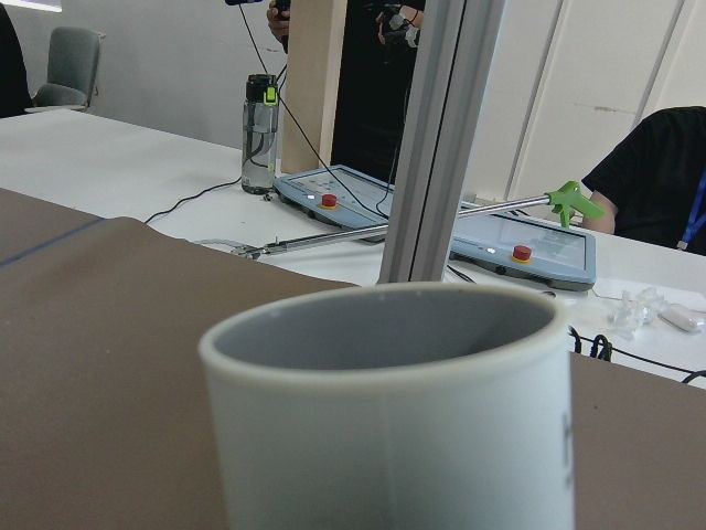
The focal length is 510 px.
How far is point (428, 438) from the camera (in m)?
0.111
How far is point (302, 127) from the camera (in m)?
1.155
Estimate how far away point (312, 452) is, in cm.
11.3
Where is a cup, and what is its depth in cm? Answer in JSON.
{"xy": [386, 410], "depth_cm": 10.9}
